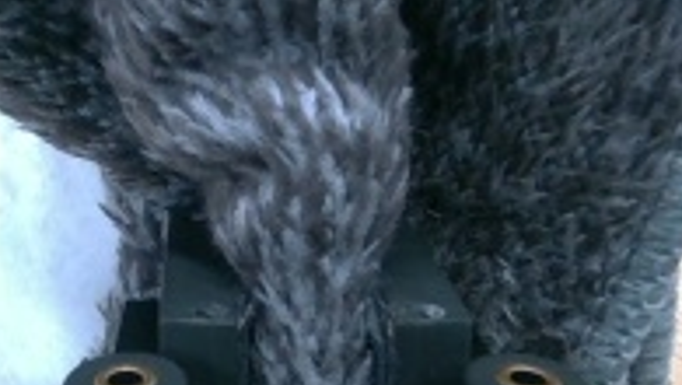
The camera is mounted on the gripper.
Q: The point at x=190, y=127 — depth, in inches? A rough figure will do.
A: 3
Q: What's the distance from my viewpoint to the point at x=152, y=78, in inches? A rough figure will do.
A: 3
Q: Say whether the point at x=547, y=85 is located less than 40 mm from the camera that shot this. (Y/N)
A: N.
